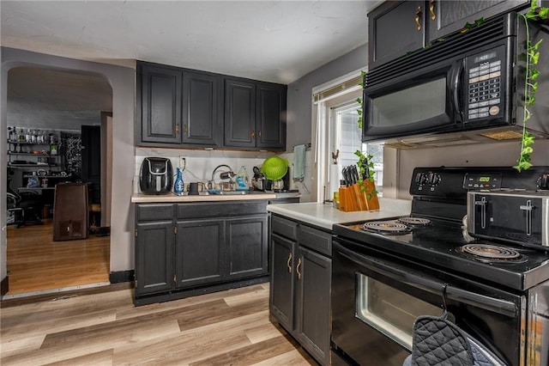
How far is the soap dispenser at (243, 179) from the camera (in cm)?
339.3
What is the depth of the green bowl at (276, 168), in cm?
334.5
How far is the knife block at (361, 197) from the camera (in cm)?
195.6
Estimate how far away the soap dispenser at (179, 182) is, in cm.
302.3
